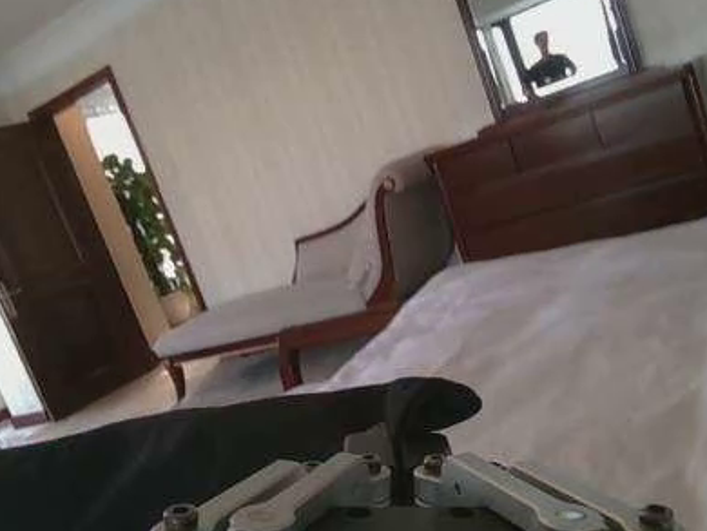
range to pixel 519,174 (feet) = 10.1
farther object (pixel 666,385 | pixel 240,80) = pixel 240,80
excess range of pixel 341,263 relative to pixel 519,269 (feet) = 8.2
pixel 633,75 → pixel 519,174 length (feet) = 2.2
